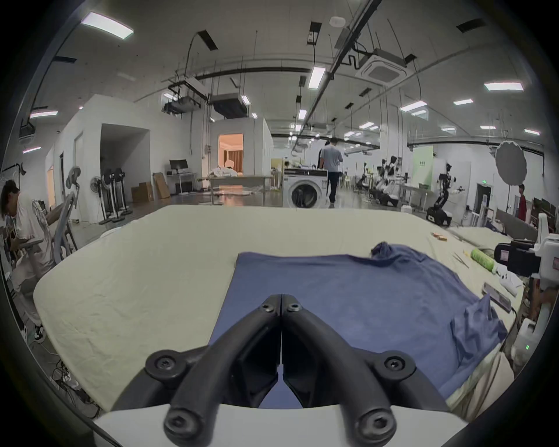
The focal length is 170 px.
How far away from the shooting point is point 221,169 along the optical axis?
6.901ft

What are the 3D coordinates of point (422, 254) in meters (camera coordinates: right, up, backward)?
(0.520, -0.111, -0.450)

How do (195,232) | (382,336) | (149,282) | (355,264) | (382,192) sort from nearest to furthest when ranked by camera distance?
(382,336) → (149,282) → (355,264) → (195,232) → (382,192)

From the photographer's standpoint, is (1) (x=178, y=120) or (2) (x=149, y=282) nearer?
(2) (x=149, y=282)

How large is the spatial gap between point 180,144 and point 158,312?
6.983 m

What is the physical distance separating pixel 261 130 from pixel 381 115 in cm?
544.2

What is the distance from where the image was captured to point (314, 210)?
103.8cm

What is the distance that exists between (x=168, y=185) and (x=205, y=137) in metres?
2.507

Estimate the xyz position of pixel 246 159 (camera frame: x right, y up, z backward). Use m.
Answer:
(-1.407, 2.721, -6.522)

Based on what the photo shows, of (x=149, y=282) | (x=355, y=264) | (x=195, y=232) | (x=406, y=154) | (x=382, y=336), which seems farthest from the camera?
(x=406, y=154)

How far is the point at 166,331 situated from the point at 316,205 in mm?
2150

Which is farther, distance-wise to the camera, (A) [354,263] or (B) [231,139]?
(B) [231,139]

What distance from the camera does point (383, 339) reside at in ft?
0.697

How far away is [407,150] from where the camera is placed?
5.346 metres

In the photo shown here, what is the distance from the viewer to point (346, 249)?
0.542 metres

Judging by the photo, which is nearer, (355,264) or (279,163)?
(355,264)

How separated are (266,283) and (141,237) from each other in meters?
0.597

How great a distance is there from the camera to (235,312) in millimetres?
283

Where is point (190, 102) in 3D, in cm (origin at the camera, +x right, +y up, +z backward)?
(-315.2, 426.3, -421.1)

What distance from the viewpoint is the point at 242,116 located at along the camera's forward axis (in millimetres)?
5871

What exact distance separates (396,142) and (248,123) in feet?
20.810

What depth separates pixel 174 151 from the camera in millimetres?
4983

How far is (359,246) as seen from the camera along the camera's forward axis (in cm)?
55.9
